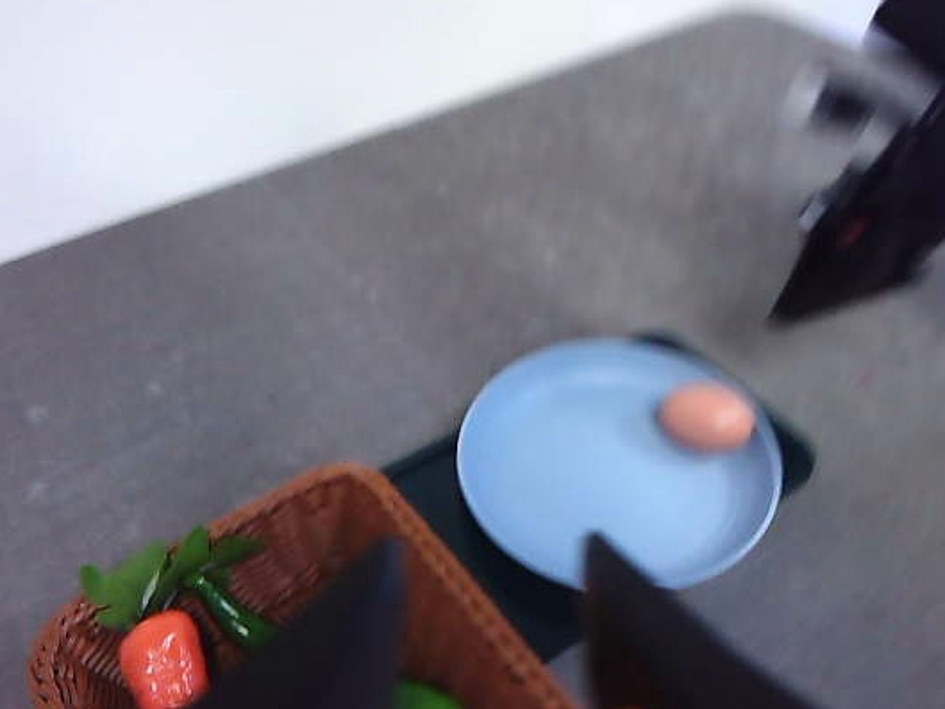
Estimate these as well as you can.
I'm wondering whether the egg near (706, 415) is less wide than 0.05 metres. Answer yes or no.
no
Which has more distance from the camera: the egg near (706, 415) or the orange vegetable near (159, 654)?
I think the egg.
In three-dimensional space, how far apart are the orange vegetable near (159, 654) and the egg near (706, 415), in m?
0.352 metres or so.
